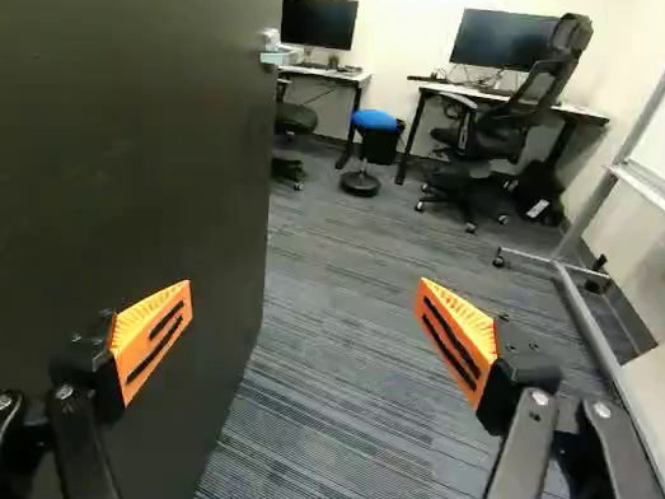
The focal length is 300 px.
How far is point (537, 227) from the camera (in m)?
2.215
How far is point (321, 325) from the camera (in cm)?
128.5
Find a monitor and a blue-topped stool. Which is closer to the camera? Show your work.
Monitor: at (319, 22), depth ≈ 260.8 cm
Blue-topped stool: at (379, 129), depth ≈ 205.4 cm
Depths: 205.4 < 260.8
Closer: blue-topped stool
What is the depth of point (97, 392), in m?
0.109
